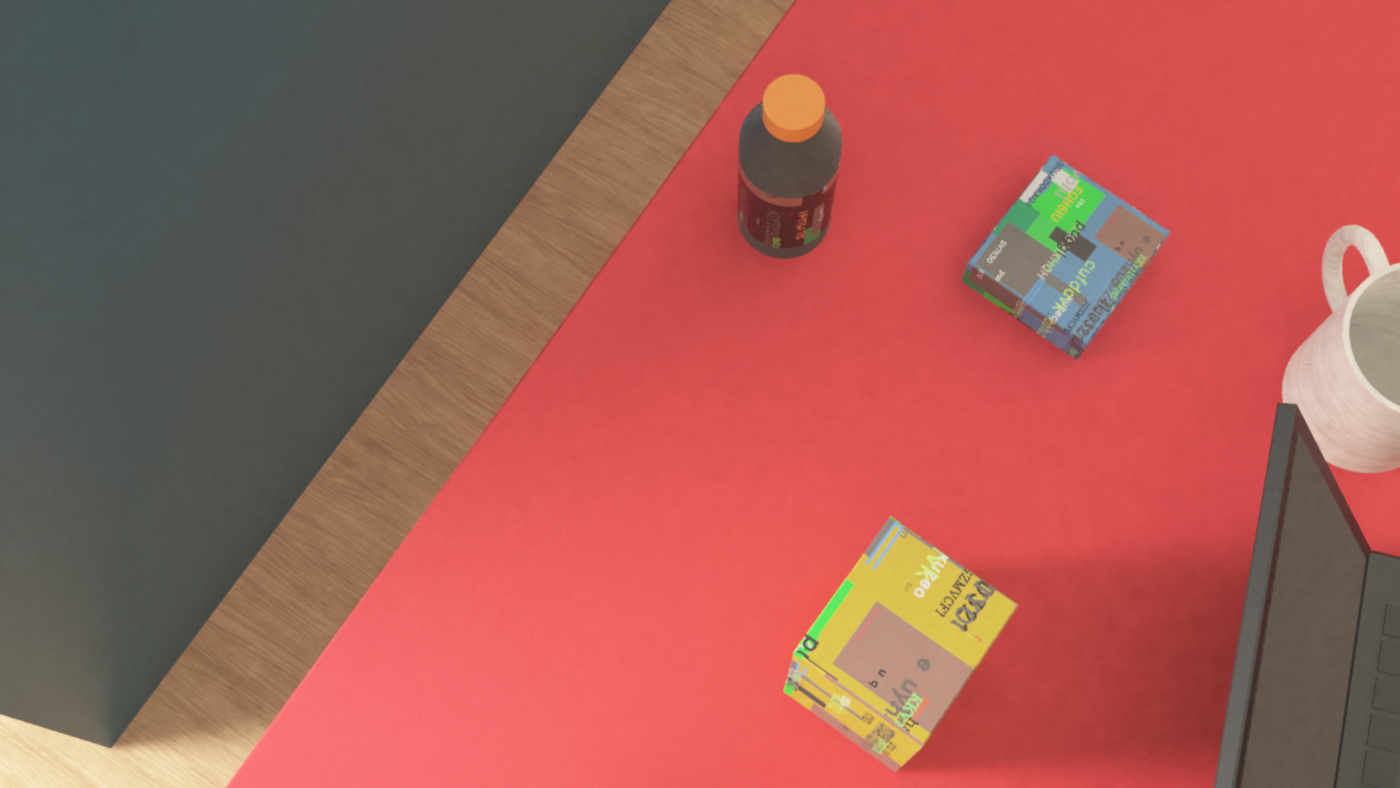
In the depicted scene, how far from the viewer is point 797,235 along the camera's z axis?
887mm

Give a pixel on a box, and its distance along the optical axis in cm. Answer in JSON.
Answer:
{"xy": [896, 644], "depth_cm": 72.6}

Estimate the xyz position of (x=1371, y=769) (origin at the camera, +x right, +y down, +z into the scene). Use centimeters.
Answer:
(33.0, 18.5, 81.5)

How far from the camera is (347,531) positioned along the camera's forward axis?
167.0 centimetres

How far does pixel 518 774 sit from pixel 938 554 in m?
0.249

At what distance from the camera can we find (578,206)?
1.779m

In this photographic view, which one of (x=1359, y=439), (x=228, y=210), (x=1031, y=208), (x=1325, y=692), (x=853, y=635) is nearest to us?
(x=853, y=635)

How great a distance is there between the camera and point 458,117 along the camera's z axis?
1516 millimetres

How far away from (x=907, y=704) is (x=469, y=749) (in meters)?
0.241

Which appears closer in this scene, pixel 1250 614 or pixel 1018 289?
pixel 1250 614

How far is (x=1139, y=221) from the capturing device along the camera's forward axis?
0.892m

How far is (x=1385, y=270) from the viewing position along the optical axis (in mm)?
813

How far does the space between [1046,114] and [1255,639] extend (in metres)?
0.378

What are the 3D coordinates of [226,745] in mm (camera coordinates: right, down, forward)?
(-459, 341, 1605)

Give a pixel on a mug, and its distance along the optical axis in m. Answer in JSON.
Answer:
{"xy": [1333, 373], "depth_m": 0.818}

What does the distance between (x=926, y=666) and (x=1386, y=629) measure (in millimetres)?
272

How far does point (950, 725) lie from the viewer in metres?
0.836

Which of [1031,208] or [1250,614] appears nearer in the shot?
[1250,614]

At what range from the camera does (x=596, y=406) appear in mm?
891
